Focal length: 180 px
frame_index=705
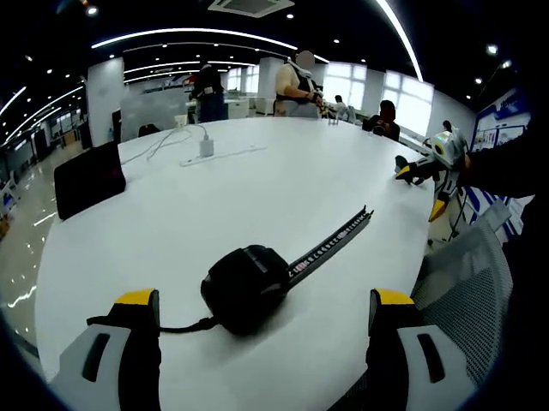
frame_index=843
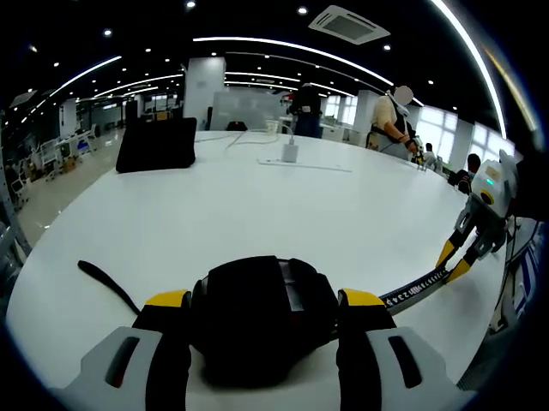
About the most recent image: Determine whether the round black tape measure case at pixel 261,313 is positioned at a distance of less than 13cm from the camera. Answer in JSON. {"result": true}
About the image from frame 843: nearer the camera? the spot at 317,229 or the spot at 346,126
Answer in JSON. {"result": "spot at 317,229"}
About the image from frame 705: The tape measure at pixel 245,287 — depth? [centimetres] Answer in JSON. {"result_cm": 12.5}
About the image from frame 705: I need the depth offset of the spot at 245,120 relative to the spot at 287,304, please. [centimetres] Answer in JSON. {"result_cm": 89.1}
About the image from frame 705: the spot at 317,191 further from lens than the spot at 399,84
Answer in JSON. {"result": false}
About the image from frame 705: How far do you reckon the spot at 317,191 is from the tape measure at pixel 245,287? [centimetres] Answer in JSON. {"result_cm": 33.2}
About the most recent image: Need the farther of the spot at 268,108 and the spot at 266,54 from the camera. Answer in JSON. {"result": "spot at 266,54"}
